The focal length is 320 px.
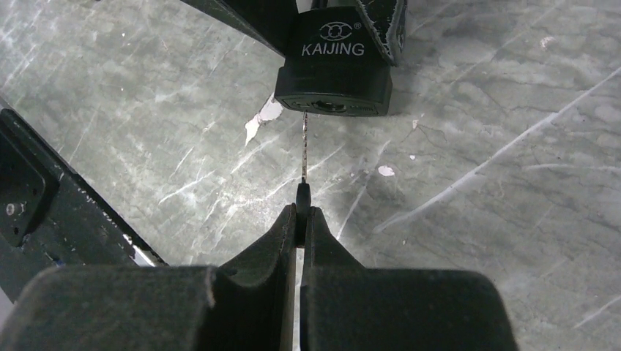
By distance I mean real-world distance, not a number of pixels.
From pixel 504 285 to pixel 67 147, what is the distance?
331mm

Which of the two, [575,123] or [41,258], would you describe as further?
[41,258]

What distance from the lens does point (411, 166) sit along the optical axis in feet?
0.539

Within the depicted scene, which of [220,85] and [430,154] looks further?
[220,85]

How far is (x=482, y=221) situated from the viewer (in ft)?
0.495

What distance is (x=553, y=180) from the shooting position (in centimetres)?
14.2

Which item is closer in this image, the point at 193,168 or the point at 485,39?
the point at 485,39

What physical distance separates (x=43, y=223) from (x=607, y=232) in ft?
1.260

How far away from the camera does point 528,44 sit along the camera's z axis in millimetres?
148

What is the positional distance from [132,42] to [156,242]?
155 mm

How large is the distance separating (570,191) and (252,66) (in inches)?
7.23

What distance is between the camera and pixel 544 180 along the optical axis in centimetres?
14.3

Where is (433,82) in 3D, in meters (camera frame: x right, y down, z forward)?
(0.061, -0.047, 0.163)

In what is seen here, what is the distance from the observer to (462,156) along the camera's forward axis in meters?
0.156

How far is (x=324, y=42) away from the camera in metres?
0.152

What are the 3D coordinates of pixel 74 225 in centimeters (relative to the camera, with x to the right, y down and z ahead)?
(-19.7, 4.2, 25.6)

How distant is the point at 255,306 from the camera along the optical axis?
0.046m

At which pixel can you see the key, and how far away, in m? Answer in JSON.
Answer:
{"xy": [304, 146], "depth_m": 0.186}
